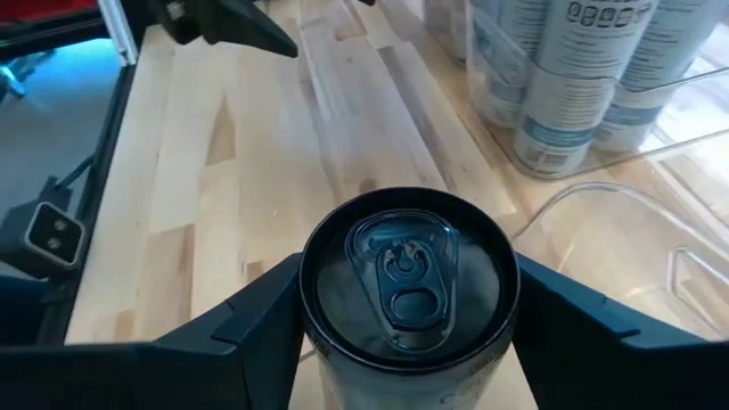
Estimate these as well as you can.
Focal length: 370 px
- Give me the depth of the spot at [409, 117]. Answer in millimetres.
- 380mm.
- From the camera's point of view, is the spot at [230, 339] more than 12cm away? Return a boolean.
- False
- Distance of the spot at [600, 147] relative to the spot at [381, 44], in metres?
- 0.285m.
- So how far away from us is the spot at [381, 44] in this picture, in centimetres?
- 47.0cm.
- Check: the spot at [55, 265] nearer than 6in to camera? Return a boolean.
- False
